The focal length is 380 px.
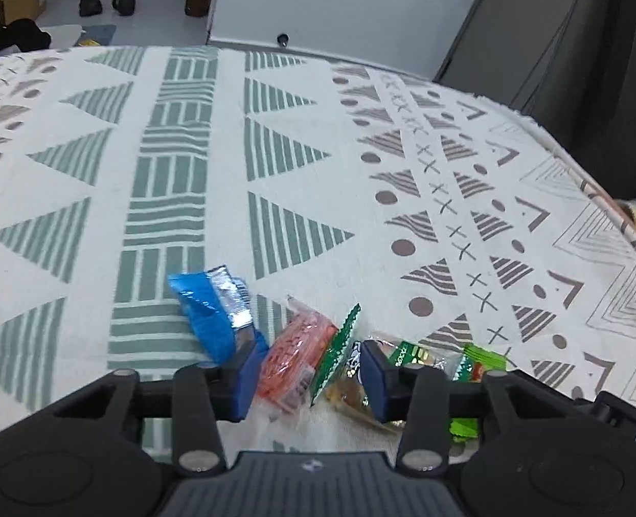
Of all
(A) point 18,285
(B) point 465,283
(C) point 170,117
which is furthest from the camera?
(C) point 170,117

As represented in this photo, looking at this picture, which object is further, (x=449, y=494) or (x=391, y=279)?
(x=391, y=279)

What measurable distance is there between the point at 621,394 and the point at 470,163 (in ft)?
0.86

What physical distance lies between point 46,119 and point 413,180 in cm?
32.6

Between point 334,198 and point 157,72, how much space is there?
229mm

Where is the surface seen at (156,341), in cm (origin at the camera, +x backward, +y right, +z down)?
(-18.2, -8.3, 4.3)

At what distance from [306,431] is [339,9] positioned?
134.5 cm

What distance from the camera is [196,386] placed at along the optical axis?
0.09 metres

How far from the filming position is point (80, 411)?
74 mm

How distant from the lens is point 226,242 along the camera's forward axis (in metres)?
0.23

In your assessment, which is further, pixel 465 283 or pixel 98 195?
pixel 465 283

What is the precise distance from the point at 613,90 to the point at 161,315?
0.61m

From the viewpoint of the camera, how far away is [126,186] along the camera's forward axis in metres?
0.24

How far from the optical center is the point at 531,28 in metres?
0.88

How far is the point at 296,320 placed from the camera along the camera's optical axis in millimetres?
200

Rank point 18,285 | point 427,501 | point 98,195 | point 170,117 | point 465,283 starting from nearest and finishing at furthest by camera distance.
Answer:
point 427,501
point 18,285
point 98,195
point 465,283
point 170,117

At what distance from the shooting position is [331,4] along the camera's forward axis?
3.620 feet

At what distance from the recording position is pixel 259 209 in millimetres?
252

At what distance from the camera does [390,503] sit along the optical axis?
0.163 feet

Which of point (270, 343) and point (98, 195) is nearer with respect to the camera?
point (270, 343)

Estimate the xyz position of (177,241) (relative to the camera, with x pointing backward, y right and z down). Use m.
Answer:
(-0.223, -0.086, -0.011)

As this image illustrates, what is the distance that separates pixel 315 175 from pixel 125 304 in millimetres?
166

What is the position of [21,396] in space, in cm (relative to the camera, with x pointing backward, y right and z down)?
(-13.9, -14.9, 6.9)
